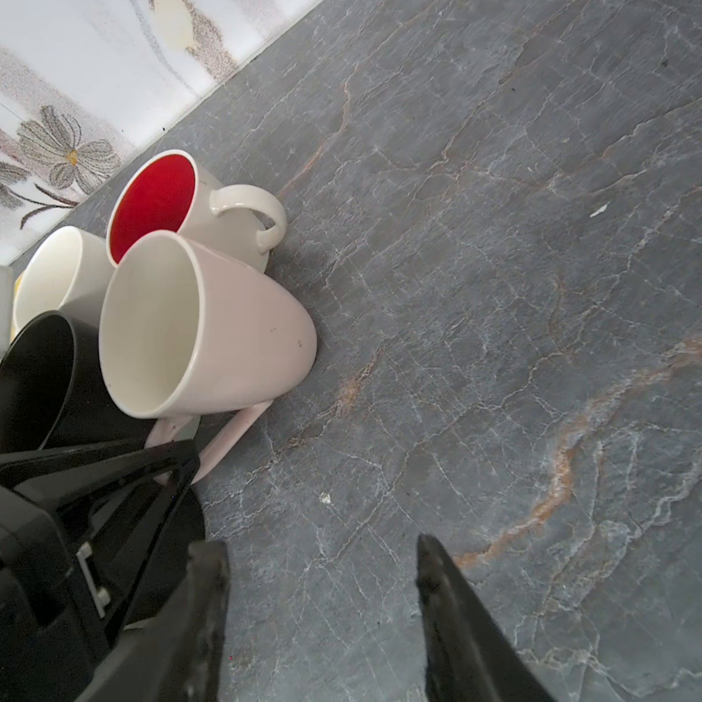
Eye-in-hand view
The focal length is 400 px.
| end effector to the red-lined mug at (176, 198) axial | 23.5 centimeters |
| the pale pink ceramic mug at (208, 334) offset from gripper (L/R) | left by 4.6 centimeters |
| Up or down in image to aim the fingers at the pale pink ceramic mug at (208, 334) | up |
| fingertip approach distance the black mug at (40, 381) | 16.2 centimeters |
| jaw alignment to the red-lined mug at (176, 198) | left by 9.9 centimeters, up by 4.3 centimeters |
| the black mug at (40, 381) side relative to gripper (left/right) | left |
